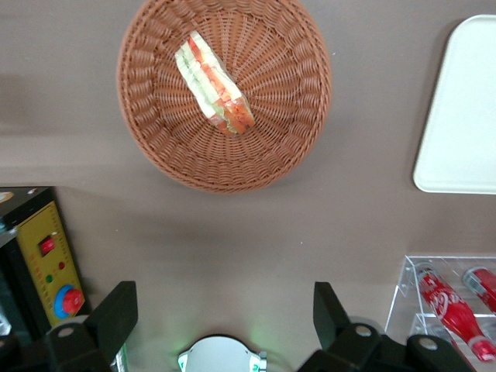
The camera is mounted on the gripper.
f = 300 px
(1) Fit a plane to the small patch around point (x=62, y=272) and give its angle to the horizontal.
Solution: 89 deg
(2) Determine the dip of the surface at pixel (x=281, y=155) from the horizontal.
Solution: 61 deg
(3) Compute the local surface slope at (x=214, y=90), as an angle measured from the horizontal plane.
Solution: 42 deg
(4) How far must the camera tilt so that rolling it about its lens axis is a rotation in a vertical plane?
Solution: 68 deg
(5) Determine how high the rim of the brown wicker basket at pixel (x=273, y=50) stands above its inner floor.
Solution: 4.3 centimeters
